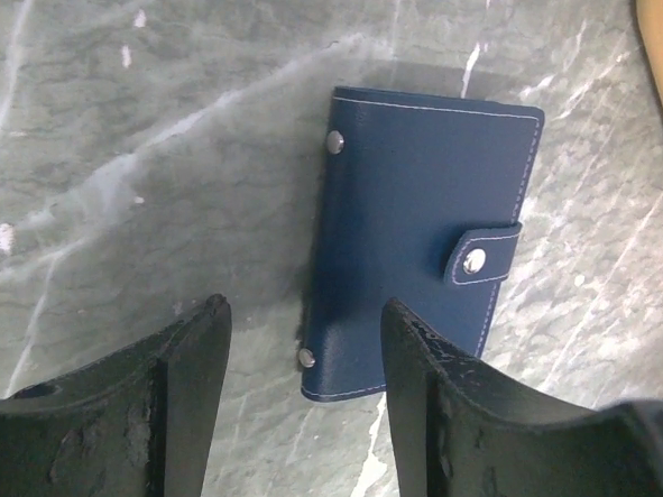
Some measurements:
Prompt: Which is farther away in this picture, the spot at x=591, y=246 or the spot at x=169, y=385?
Response: spot at x=591, y=246

Prompt: What distance is the spot at x=463, y=239 from the camera at in inches? Digits only.
Response: 6.4

Prompt: How much distance separates the camera from the spot at x=149, y=129 in inches? Digits only.
Response: 4.8

